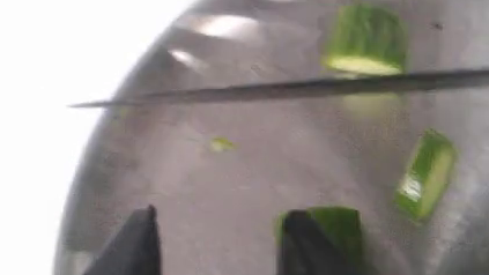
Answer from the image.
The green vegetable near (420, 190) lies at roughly 19.8 centimetres from the camera.
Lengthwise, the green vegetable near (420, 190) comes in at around 3.0 centimetres.
